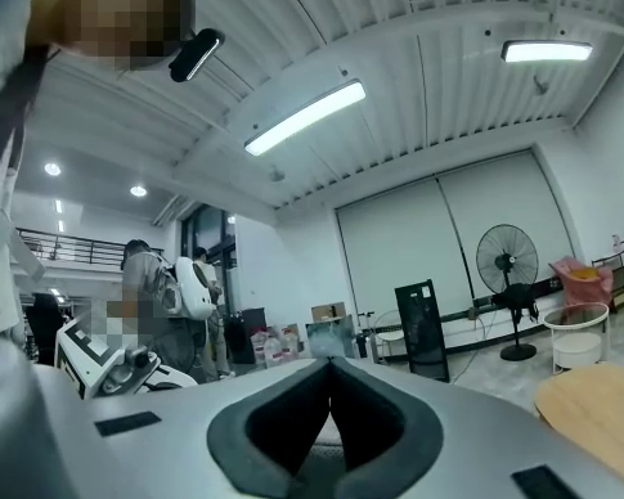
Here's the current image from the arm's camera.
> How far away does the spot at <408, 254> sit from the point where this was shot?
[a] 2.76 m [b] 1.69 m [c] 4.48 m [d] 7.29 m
[a]
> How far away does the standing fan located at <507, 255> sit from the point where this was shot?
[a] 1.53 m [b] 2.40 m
[a]
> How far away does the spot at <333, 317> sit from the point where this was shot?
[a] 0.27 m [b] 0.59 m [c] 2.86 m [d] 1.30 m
[c]
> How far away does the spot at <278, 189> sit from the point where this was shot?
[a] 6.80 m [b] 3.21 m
[b]
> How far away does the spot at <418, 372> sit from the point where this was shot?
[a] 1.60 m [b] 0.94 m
[a]
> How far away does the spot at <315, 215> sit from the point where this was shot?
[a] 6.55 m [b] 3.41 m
[b]
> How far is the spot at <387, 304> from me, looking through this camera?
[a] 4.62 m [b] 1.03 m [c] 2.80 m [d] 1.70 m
[c]
